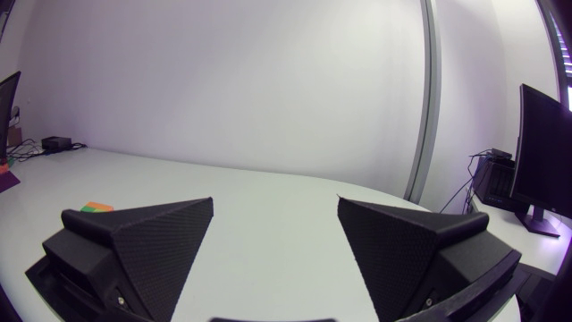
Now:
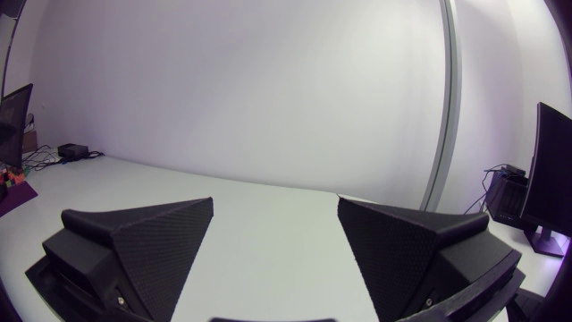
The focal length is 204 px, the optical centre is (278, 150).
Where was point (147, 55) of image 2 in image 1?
[133, 46]
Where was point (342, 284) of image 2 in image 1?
[333, 258]
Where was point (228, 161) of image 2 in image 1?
[211, 148]
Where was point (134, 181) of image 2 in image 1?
[117, 168]
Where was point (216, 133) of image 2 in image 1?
[199, 120]
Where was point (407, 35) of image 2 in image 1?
[388, 25]
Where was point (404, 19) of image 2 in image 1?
[384, 10]
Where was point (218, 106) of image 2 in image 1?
[202, 93]
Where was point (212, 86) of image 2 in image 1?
[196, 73]
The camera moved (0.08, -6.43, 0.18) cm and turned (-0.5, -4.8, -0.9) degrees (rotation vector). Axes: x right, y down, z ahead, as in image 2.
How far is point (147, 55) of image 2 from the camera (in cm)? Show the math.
Match in image 1: (133, 46)
Lens distortion: too large to triangulate
Depth by eye ~ 72.0 cm
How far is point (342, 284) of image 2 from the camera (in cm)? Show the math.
Match in image 1: (333, 258)
Lens distortion: too large to triangulate
Depth by eye ~ 31.9 cm
